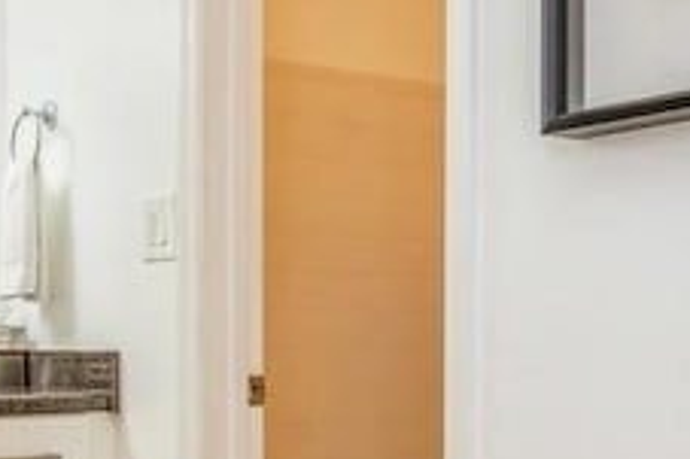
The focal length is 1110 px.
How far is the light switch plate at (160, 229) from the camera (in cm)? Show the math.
Edge pixels: (159, 195), (159, 263)
Real span ≈ 13.0 cm
Apparent span = 263 - 195 = 68 px
Distance from the camera = focal length × real span / apparent span = 1110 × 13.0 / 68 = 212.2 cm
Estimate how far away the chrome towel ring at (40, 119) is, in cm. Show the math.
Edge pixels: (8, 138), (58, 109)
Real span ≈ 13.4 cm
Apparent span = √((58 - 8)² + (138 - 109)²) = 58 px
Distance from the camera = focal length × real span / apparent span = 1110 × 13.4 / 58 = 256.4 cm
